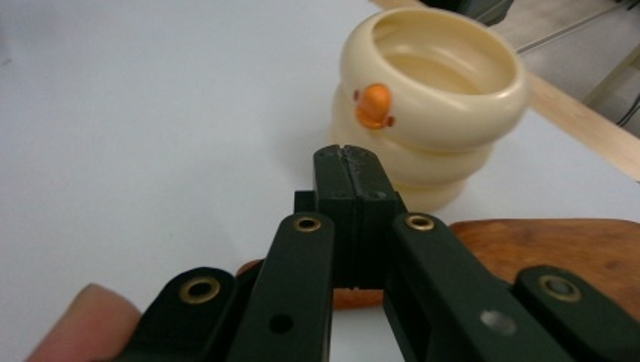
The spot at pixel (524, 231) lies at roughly 181 millimetres from the camera.
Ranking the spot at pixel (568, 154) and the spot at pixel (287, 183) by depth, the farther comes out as the spot at pixel (568, 154).
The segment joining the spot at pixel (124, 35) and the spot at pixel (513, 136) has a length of 367 millimetres.
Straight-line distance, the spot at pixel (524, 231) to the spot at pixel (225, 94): 236 millimetres.
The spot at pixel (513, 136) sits 290 millimetres from the camera.
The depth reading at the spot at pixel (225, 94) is 274 millimetres.
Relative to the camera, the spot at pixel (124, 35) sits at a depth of 303 millimetres.
